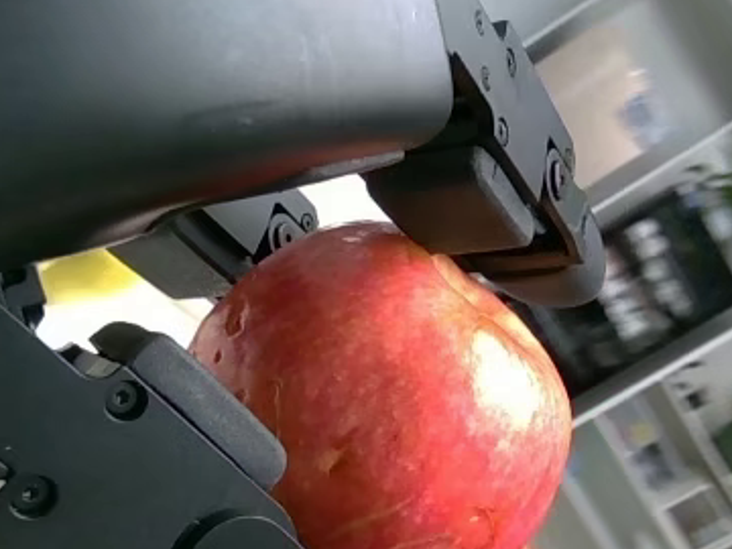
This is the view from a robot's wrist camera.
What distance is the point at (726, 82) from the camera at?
3.48 meters

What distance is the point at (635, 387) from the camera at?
3.41 meters

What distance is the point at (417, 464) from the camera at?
0.12 meters

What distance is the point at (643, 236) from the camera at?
3.57 meters

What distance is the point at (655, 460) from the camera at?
3.52 meters

